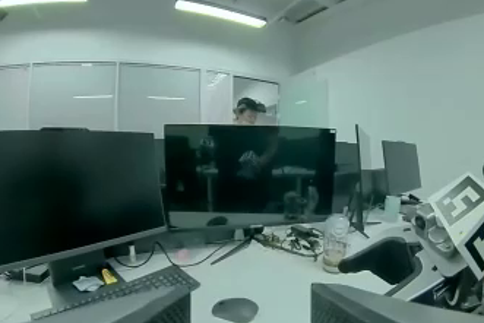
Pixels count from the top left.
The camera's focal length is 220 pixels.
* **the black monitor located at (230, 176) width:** 0.353 meters
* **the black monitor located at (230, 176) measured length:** 0.606 meters
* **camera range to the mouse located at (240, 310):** 0.468 meters
